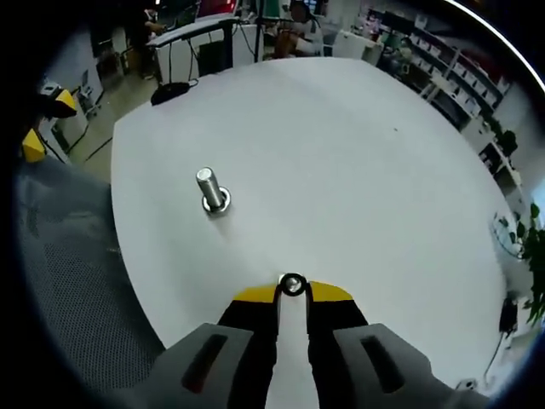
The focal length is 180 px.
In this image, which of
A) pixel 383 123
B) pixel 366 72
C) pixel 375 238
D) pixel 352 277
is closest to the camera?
pixel 352 277

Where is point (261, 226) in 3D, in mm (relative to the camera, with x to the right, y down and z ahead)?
(-29, 26, 213)

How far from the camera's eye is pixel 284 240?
20.8 cm

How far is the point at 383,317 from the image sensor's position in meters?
0.170

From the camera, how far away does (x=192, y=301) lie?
0.160 meters

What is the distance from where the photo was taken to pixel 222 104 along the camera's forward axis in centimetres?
32.9

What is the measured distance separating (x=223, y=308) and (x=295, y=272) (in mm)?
90

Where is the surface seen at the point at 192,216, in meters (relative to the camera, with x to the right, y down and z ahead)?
(-0.118, 0.016, 0.207)

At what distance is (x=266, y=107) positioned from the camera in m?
0.332

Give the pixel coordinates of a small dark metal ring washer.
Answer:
(292, 285)

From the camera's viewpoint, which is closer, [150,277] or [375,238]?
[150,277]

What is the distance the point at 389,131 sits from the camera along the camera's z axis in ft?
1.165

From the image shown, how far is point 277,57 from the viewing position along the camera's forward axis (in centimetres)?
189.5

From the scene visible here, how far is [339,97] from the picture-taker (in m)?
0.398

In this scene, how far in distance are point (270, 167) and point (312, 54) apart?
2415 mm

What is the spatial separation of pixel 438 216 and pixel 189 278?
1.387 feet

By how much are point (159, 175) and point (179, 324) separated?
0.215 meters

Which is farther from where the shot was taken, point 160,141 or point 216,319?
point 160,141
